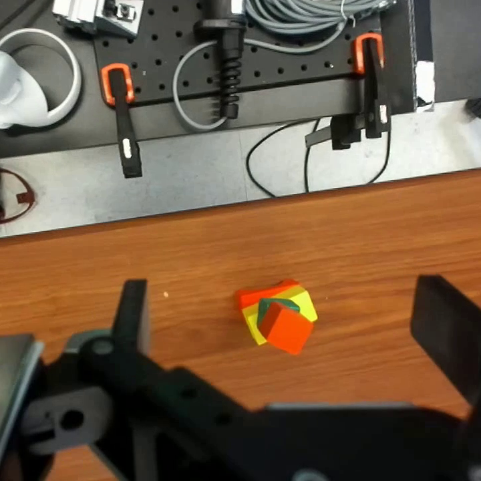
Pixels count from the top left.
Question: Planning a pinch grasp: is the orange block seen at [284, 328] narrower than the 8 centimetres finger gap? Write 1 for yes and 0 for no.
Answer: 1

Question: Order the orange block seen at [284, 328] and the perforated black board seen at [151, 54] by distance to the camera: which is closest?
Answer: The orange block.

